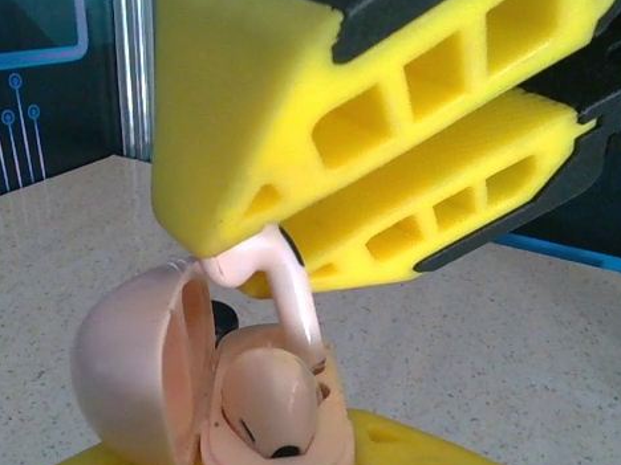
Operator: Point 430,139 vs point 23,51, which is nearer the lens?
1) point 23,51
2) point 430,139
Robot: 2
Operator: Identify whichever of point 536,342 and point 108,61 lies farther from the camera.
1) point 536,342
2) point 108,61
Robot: 2
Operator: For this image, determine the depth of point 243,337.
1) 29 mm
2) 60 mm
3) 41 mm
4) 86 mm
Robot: 4
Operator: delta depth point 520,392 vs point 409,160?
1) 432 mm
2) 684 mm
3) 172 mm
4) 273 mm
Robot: 4
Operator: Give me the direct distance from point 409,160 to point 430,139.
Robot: 5 mm.
